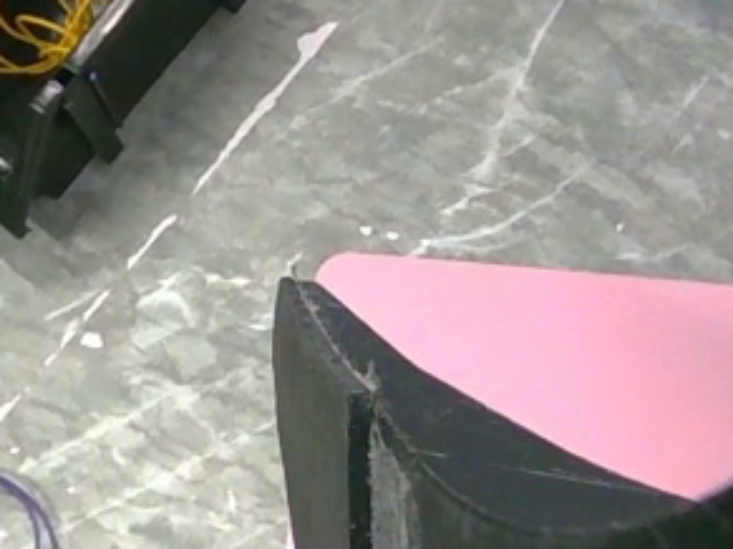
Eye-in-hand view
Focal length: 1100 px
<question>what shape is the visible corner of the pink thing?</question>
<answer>It's rounded.</answer>
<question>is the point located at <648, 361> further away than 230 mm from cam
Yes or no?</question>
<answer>Yes.</answer>
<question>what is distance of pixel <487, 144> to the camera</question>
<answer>468 mm.</answer>
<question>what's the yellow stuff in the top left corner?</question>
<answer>It looks like a bundle of thin yellow cables or wires.</answer>
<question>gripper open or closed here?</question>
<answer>Can't tell from this view.</answer>
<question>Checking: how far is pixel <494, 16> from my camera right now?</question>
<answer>486 mm.</answer>
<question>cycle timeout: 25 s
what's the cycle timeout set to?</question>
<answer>25 s</answer>
